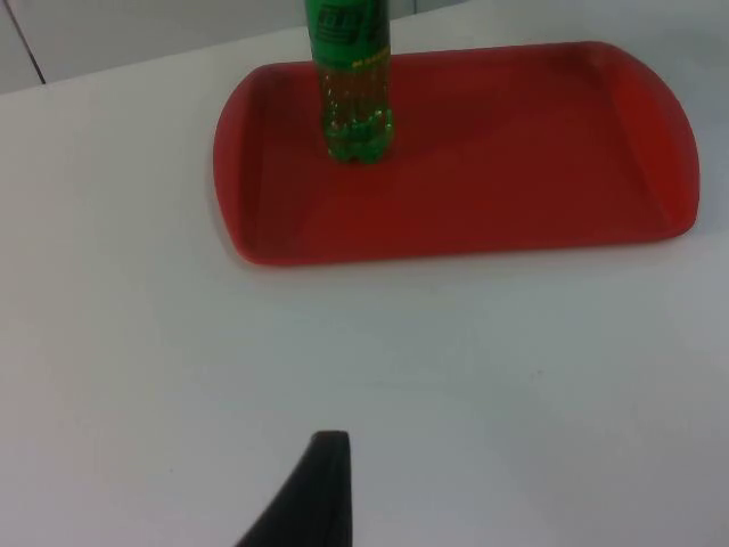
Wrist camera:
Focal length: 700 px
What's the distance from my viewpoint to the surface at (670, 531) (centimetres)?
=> about 38.8 cm
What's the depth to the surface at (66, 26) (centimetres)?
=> about 66.2 cm
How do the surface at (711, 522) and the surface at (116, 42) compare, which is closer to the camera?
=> the surface at (711, 522)
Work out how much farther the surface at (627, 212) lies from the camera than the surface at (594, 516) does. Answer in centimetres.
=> about 14.3 cm
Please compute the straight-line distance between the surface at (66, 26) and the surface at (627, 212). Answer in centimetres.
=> about 53.1 cm
